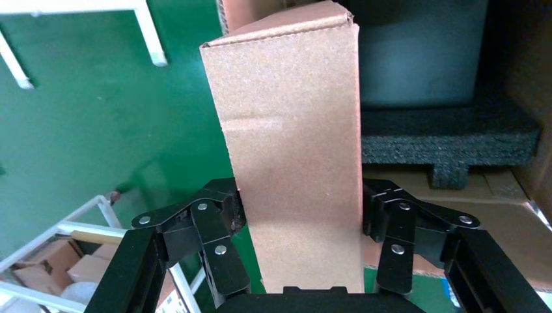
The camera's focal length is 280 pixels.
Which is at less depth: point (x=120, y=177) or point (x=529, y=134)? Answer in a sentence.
The nearer to the camera, of point (x=120, y=177) and point (x=529, y=134), is point (x=529, y=134).
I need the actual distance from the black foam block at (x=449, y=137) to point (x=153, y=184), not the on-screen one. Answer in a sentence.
The Euclidean distance from the black foam block at (x=449, y=137) to point (x=153, y=184) measures 179.8cm.
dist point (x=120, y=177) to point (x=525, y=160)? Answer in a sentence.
The Euclidean distance from point (x=120, y=177) to point (x=525, y=160) measures 205.6cm.
